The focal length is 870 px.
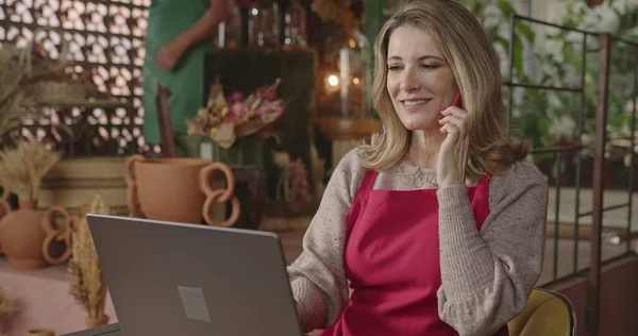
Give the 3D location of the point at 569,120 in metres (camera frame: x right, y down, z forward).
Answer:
(1.48, -0.28, 5.10)

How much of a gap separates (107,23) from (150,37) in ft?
0.92

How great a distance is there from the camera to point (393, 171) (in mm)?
1650

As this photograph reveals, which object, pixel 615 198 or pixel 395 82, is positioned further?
pixel 615 198

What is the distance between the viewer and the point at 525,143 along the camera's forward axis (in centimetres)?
160

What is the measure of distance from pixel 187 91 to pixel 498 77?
7.38 ft

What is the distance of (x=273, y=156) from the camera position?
401 cm

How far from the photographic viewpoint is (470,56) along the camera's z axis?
150cm

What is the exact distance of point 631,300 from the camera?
157 inches

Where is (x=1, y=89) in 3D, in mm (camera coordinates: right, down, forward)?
(-1099, -271, 2998)

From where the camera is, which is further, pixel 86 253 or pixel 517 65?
pixel 517 65

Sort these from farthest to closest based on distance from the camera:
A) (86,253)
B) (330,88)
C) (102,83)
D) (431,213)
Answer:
(330,88) → (102,83) → (86,253) → (431,213)

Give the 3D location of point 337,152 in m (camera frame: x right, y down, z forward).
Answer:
(0.10, -0.08, 4.62)

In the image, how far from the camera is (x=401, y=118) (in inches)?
61.7

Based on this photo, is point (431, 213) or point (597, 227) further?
point (597, 227)

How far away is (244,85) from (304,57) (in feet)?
1.08

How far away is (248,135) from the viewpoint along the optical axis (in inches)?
132

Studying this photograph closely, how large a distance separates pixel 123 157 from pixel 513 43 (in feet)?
4.82

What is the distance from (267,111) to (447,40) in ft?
6.14

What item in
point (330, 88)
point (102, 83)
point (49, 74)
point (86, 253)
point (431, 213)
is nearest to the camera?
point (431, 213)

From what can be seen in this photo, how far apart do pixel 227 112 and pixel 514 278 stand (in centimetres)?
205

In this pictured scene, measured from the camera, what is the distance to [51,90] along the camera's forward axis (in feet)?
10.6

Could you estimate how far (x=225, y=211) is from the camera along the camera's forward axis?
3406 millimetres
